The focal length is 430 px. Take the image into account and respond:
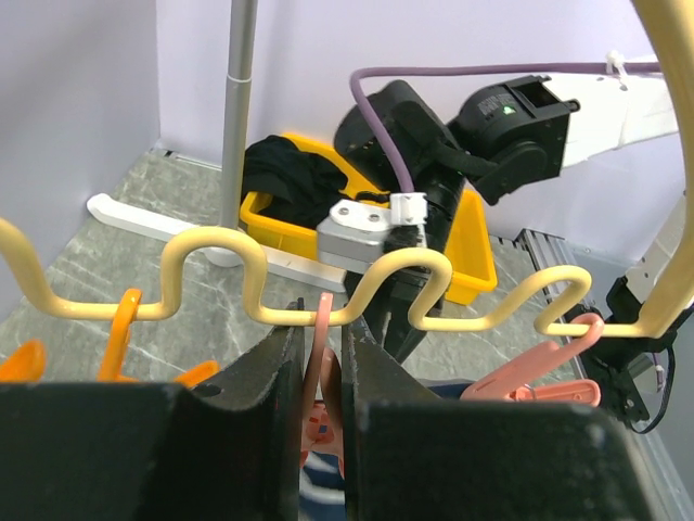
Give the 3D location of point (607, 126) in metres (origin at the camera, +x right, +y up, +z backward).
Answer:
(0.196, 0.102, -0.313)

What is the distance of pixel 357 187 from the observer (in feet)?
2.53

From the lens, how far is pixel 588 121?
0.30m

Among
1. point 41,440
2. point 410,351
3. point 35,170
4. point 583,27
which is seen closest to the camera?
point 41,440

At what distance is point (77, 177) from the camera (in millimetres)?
526

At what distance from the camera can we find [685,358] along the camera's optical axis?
68.8cm

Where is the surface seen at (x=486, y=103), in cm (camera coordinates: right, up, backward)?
(10.8, 12.2, -32.3)

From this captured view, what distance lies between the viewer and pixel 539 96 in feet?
1.02

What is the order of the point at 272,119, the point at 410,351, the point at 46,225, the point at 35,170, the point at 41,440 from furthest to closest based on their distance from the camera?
the point at 272,119 → the point at 46,225 → the point at 35,170 → the point at 410,351 → the point at 41,440

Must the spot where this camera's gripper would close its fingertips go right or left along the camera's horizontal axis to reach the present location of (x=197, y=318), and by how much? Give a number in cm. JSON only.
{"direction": "left", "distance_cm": 17.0}

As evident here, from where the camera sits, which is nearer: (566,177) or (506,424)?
(506,424)

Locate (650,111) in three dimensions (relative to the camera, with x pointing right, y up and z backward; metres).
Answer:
(0.227, 0.113, -0.313)

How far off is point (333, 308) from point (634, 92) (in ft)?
1.29

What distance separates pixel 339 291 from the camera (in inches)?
23.31

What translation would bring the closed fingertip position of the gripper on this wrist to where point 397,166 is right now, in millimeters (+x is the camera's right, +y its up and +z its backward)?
(42, 85, -145)

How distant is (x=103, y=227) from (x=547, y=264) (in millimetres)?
729

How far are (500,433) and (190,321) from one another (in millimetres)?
507

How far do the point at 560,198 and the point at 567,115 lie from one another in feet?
1.84

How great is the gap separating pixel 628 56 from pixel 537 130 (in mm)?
483

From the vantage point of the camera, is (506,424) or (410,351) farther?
(410,351)

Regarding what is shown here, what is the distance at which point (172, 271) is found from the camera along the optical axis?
0.12 m

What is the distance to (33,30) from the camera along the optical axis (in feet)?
1.32

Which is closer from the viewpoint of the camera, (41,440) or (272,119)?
(41,440)

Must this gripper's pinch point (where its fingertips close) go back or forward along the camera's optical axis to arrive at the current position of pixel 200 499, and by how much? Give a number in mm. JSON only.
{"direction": "back", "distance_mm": 103}

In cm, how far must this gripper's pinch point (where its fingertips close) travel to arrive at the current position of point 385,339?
18.2

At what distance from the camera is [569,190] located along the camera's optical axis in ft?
2.56

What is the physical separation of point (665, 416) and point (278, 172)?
0.65m
